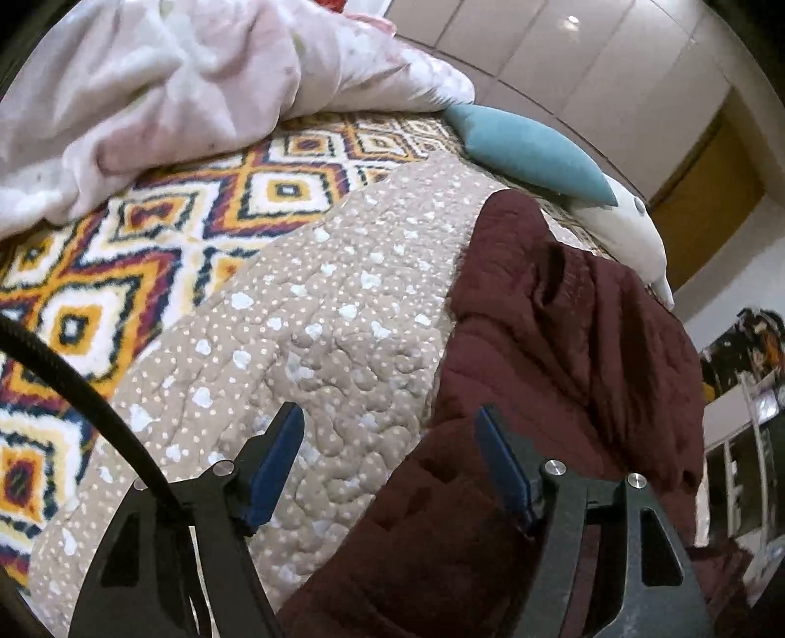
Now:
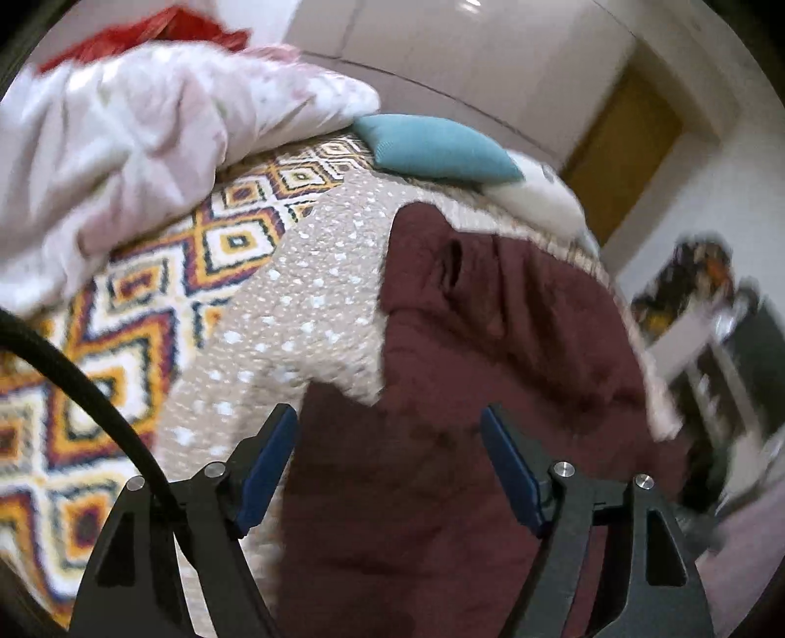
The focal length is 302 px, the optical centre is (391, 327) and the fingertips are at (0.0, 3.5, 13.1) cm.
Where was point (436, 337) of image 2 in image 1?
[514, 362]
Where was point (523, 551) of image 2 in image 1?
out of view
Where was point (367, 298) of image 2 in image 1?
[435, 292]
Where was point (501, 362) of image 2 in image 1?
[578, 411]
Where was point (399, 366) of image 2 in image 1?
[459, 392]
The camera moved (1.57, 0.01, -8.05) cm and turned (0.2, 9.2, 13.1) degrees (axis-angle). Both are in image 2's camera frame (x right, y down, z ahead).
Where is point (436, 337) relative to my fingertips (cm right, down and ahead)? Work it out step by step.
Same point in image 1: (514, 362)
Lens distortion: too large to triangulate
Depth ≈ 29.6 cm
Right of the camera = (x - centre x) · depth / focal length = (436 - 391) · 29.6 / 302 = 4.4 cm
Down from the camera = (y - centre y) · depth / focal length = (337 - 327) · 29.6 / 302 = 1.0 cm
Offset = (right, down, depth) - fingertips = (4.4, 1.0, 29.6) - (0.0, 3.5, 13.1) = (4.4, -2.5, 16.5) cm
Between the fingers? no
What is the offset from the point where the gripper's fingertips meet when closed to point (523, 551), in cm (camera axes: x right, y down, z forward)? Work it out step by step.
Same point in image 1: out of view, so can't triangulate
Depth ≈ 18.2 cm
Right of the camera ≈ 11.0 cm
Down from the camera ≈ 18.7 cm
Offset = (right, down, depth) - fingertips = (11.0, 18.7, 18.2) - (0.0, 3.5, 13.1) = (11.0, 15.2, 5.1) cm
Between the fingers? no
